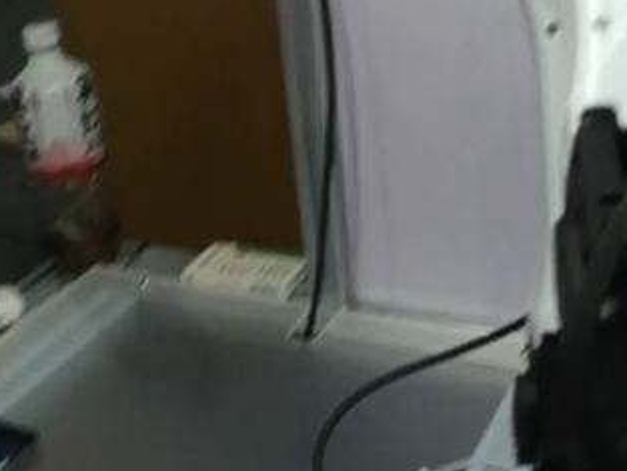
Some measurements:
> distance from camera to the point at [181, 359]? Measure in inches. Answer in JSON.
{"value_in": 30.8}
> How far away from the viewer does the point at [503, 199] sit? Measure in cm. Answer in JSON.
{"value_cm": 74.0}
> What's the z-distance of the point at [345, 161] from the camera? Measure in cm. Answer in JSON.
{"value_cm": 79.0}
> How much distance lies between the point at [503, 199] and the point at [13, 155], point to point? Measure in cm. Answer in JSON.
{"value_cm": 300.2}
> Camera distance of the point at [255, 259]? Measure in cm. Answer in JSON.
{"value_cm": 90.2}
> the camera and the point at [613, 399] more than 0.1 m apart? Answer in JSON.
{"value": true}
